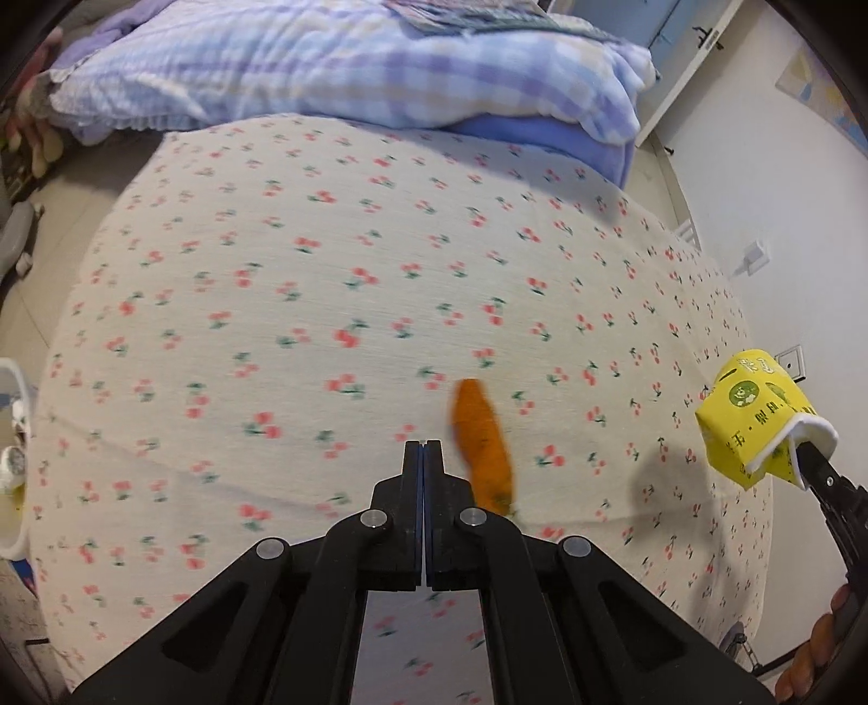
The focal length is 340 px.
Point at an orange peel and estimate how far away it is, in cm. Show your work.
Position in the image: (482, 444)
Endpoints: (460, 455), (505, 441)
Size in the image = √((505 - 460)² + (455 - 441)²) = 47 px
True size ≈ 2.3 cm
Distance from the camera = focal length · true size / size in the image = 340 · 2.3 / 47 = 16.6 cm
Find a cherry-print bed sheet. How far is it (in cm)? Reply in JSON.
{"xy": [304, 303], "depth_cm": 17.8}
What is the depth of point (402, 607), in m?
0.133
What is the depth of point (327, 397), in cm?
16.3
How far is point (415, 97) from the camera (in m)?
0.224
